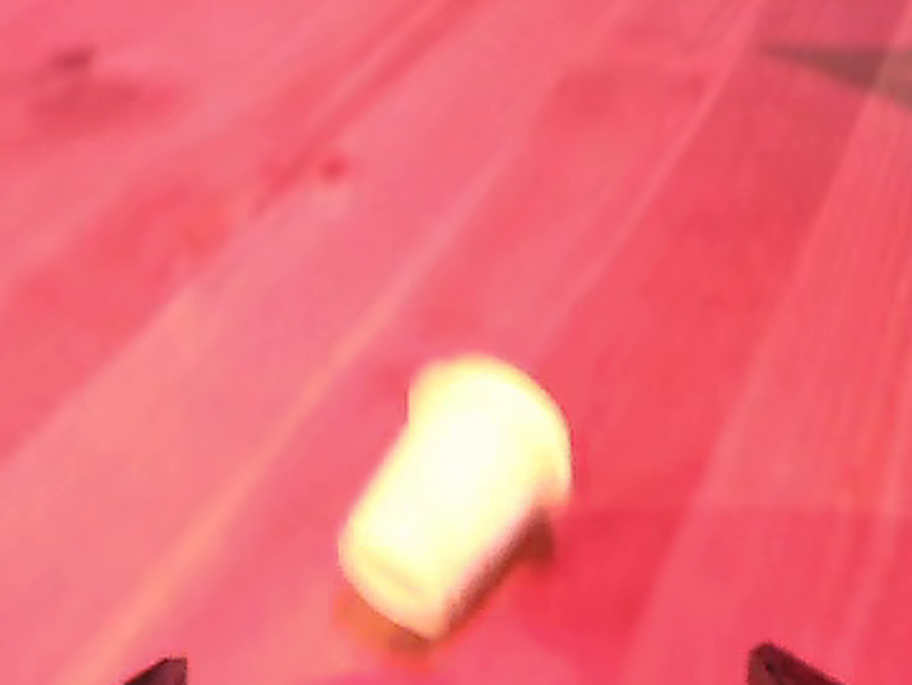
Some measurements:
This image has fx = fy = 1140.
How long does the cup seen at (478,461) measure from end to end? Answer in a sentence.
It's 2.1 in long.

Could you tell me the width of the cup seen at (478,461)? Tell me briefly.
About 1.2 in, judging by the image.

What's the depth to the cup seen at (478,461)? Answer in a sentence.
I'd say 8.4 in.

